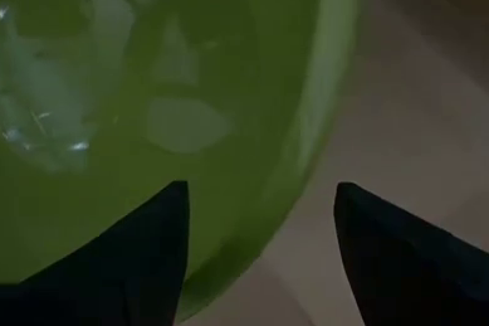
Question: How far forward must the end effector still travel before its fingertips draw level with the green bowl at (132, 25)?
Answer: Close to 3.4in.

Question: The green bowl: does the gripper go up or down in its camera picture to point straight at it?
Answer: Up, in the image.

Question: Should the TCP slide left or right to align with the green bowl?
Answer: Left, as far as I can tell.

